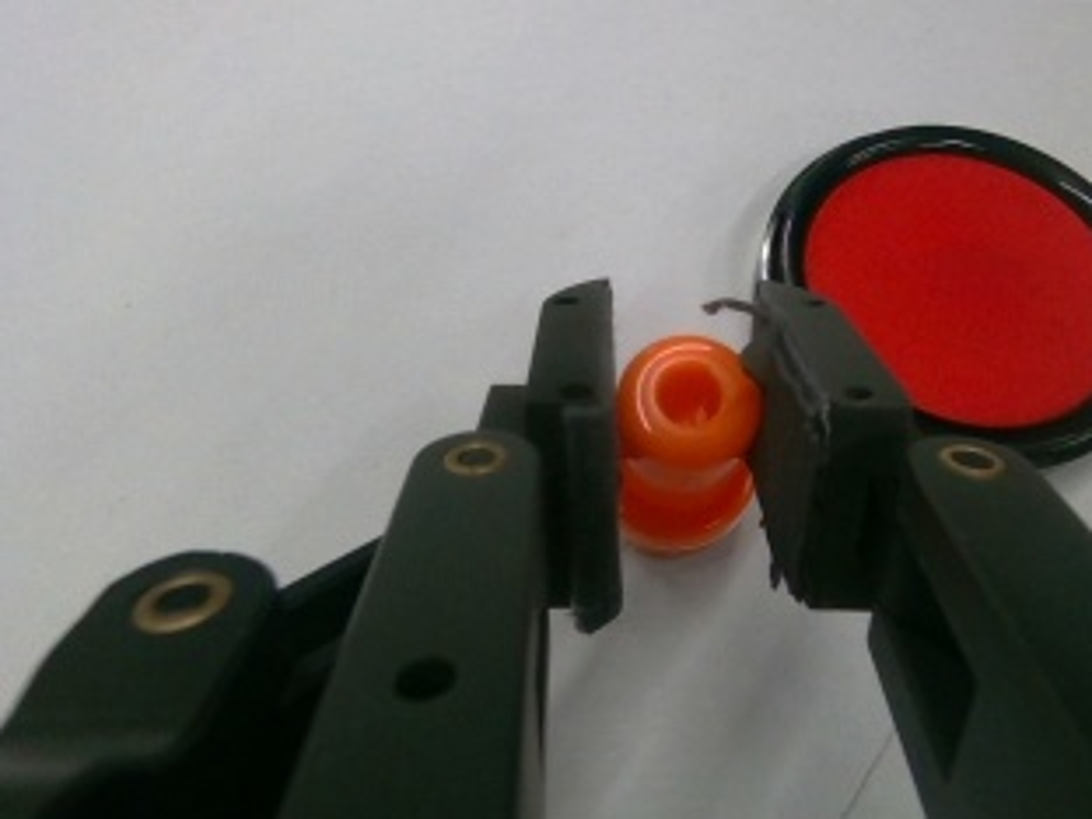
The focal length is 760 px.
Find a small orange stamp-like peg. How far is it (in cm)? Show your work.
Location: (687, 404)
Edge pixels: (689, 337), (689, 551)
Size in pixels = 551 − 337 = 214 px
Physical size ≈ 3.2 cm
Depth = focal length × physical size / size in pixels = 760 × 3.2 / 214 = 11.4 cm
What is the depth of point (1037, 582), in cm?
6.0
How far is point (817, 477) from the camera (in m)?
0.083
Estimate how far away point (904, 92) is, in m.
0.161
